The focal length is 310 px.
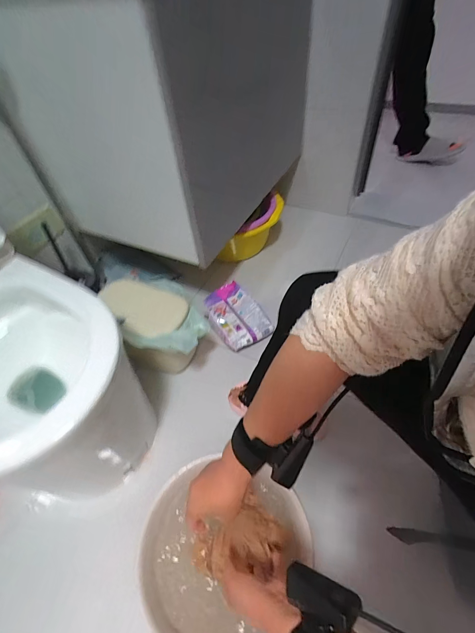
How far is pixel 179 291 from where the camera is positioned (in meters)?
1.152

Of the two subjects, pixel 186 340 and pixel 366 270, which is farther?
pixel 186 340

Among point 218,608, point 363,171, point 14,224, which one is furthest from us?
point 363,171

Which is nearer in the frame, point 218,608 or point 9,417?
point 218,608

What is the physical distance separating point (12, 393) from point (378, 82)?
4.875ft

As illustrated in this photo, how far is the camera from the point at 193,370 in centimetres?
91.7

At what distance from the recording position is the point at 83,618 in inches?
23.93

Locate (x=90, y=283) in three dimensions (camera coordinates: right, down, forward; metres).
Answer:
(-0.504, -0.114, 1.062)

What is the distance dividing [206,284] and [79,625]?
1.056m

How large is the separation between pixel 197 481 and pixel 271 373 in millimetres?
196

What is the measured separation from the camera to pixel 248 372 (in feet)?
3.074

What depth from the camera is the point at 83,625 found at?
1.970 ft

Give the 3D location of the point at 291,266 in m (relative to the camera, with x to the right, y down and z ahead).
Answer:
(0.252, -0.234, 1.447)

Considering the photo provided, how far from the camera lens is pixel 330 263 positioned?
1.461 meters

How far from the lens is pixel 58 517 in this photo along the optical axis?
2.246ft

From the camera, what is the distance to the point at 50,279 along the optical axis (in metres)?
0.606

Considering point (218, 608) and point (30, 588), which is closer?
point (218, 608)

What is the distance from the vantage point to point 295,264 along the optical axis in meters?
1.444

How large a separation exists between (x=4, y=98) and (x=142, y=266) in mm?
606

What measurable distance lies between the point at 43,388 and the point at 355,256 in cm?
132.4

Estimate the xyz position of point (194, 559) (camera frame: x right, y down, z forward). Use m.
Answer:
(-0.081, 0.456, 0.582)

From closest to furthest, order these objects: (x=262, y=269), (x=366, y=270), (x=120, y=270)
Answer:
(x=366, y=270) → (x=120, y=270) → (x=262, y=269)

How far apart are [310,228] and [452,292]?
3.975 feet
